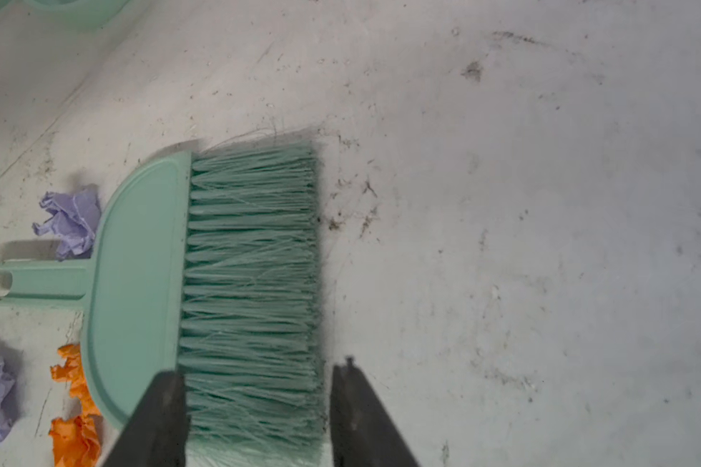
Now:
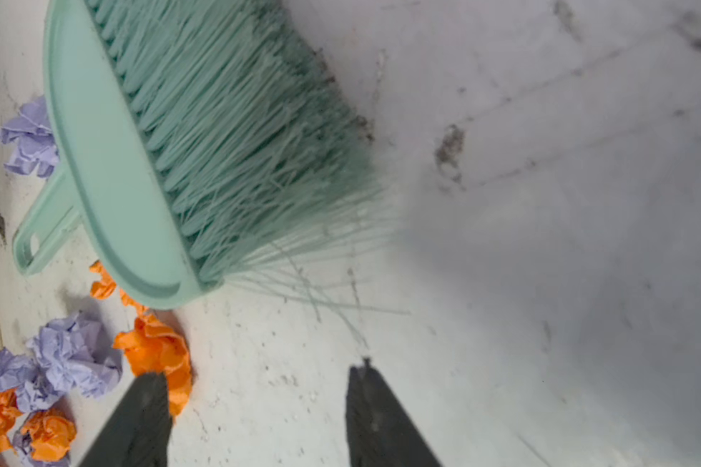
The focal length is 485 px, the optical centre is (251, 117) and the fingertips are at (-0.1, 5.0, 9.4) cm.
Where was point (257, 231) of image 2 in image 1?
[236, 444]
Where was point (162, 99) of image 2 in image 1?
[215, 308]
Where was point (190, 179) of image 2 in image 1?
[206, 375]
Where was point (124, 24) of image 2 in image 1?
[210, 233]
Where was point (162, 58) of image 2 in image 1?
[227, 281]
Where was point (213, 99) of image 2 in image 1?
[254, 345]
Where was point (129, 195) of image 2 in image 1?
[139, 336]
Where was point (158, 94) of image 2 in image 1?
[214, 302]
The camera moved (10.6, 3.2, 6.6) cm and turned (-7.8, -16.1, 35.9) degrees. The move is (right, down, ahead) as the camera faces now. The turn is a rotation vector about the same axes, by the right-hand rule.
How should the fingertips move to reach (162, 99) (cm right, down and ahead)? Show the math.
Same point in image 1: (215, 308)
Lens distortion: small
With the camera's turn undone = (215, 308) rotated by (7.8, 16.1, -35.9) degrees = (444, 189)
Disparity in x = 444 - 162 = 282 px
Pixels from centre = 444 - 251 = 193 px
Depth = (focal length * move right - pixels from centre * move ahead) / disparity = (485 * 10.6 - 193 * 6.6) / 282 = (5141 - 1273.8) / 282 = 3867.2 / 282 = 13.7 cm
Right of the camera = (x - centre x) * depth / focal length = (162 - 251) * 13.7 / 485 = -2.5 cm
Down from the camera = (y - centre y) * depth / focal length = (99 - 117) * 13.7 / 485 = -0.5 cm
Offset = (right, down, depth) - fingertips = (-2.5, -0.5, 13.7) - (-0.1, 5.0, 9.4) = (-2.4, -5.5, 4.3) cm
Between the fingers? no
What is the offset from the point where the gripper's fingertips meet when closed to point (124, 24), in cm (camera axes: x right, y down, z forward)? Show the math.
Same point in image 1: (210, 233)
Lens distortion: small
With the camera's turn undone = (210, 233) rotated by (7.8, 16.1, -35.9) degrees = (396, 131)
Disparity in x = 396 - 124 = 272 px
Pixels from centre = 396 - 251 = 145 px
Depth = (focal length * move right - pixels from centre * move ahead) / disparity = (485 * 10.6 - 145 * 6.6) / 272 = (5141 - 957) / 272 = 4184 / 272 = 15.4 cm
Right of the camera ~ -4.0 cm
Down from the camera ~ -2.8 cm
Offset = (right, down, depth) - fingertips = (-4.0, -2.8, 15.4) - (-0.1, 5.0, 9.4) = (-3.9, -7.8, 6.0) cm
Between the fingers? no
